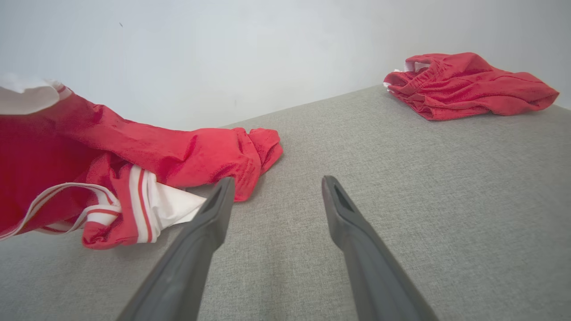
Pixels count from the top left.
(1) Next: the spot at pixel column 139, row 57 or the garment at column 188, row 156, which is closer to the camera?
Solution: The garment at column 188, row 156
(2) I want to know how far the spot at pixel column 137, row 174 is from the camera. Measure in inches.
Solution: 8.4 in
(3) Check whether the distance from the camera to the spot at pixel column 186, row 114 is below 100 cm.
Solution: Yes
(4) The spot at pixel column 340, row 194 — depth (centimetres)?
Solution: 9.8 cm
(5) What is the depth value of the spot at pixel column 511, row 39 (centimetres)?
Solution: 51.9 cm
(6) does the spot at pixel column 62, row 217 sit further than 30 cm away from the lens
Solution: No
